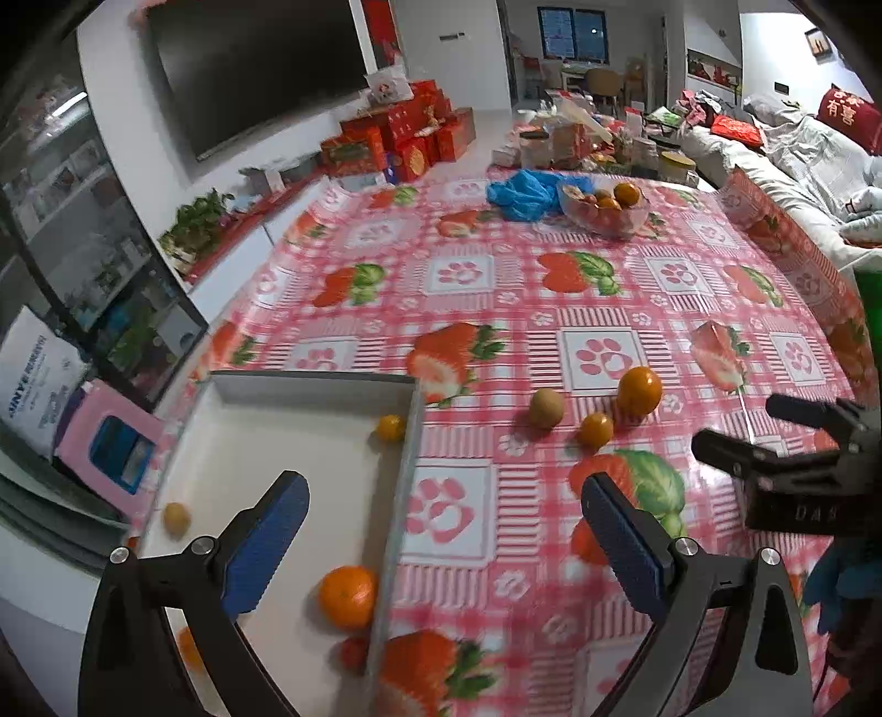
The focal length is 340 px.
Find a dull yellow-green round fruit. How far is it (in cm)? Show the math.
Pixel: (546, 404)
Endpoints: (540, 428), (553, 390)
Size in the image = √((553 − 540)² + (428 − 390)²) = 40 px
Real size ≈ 2.7 cm
Depth = focal length × real size ÷ size in the image = 340 × 2.7 ÷ 40 = 23.0 cm
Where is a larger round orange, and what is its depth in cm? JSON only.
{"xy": [347, 591], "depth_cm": 14.9}
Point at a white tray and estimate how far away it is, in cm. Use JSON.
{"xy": [252, 427], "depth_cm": 26.4}
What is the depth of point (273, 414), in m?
0.270
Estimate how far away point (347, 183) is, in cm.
182.1
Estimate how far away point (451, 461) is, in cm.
22.7
